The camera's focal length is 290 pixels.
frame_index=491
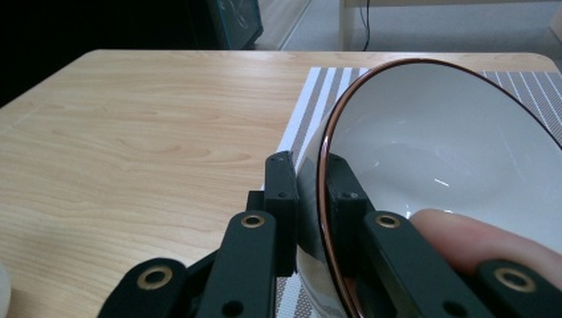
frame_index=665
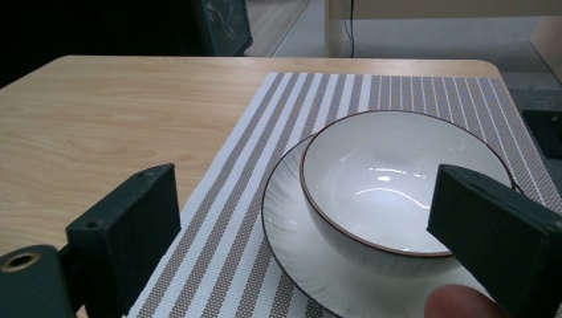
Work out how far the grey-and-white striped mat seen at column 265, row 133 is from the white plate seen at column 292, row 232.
14.4 centimeters.

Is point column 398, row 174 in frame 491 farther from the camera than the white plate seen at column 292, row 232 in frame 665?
No.

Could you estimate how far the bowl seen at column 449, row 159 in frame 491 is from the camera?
17.2 centimeters.

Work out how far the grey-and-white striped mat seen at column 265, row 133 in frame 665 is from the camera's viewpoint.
33.2 centimeters.

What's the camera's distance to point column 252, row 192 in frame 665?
26.9 centimeters.

